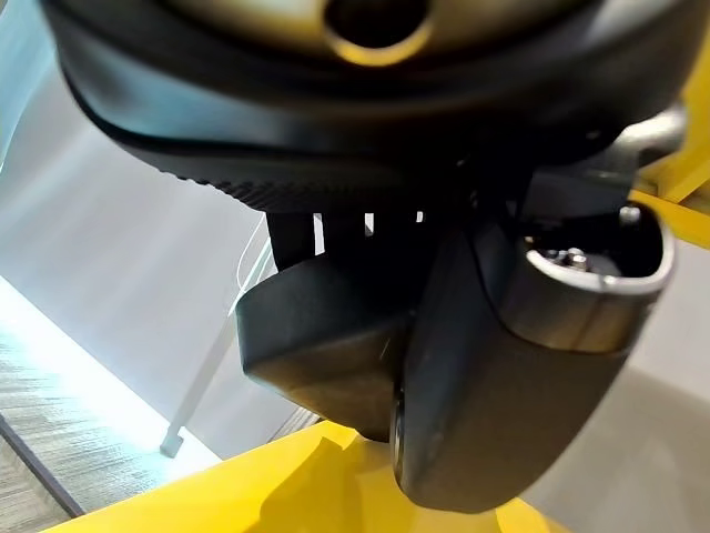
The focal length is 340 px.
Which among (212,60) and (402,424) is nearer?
(212,60)

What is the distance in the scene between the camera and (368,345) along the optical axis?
84mm

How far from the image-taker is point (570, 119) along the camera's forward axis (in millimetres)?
49

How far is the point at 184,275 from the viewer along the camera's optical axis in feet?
3.44

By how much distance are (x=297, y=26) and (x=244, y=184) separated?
3.0 centimetres

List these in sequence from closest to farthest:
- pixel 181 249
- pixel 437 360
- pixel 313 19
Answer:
pixel 313 19
pixel 437 360
pixel 181 249

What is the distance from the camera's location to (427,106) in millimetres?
47

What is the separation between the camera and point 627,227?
58mm

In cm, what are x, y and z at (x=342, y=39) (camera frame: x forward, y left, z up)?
(4.3, 0.4, 3.1)

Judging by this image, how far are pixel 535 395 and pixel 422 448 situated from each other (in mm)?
29

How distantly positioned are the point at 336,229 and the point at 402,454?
0.06 m

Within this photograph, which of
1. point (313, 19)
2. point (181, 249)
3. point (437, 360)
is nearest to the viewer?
point (313, 19)

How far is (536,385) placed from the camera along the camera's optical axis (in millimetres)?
62

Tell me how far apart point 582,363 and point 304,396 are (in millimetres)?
74

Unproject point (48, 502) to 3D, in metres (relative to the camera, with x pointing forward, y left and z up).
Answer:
(0.823, 0.813, -0.562)

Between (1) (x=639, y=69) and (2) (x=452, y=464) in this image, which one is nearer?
(1) (x=639, y=69)

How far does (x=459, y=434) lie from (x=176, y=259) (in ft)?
3.85

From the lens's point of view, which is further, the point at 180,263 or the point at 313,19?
the point at 180,263

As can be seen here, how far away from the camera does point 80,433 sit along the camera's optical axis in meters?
0.99

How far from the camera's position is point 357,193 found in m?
0.07

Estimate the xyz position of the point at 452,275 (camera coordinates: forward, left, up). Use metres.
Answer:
(0.064, -0.015, 0.001)

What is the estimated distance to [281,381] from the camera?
0.10 m

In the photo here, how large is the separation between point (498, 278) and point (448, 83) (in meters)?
0.03
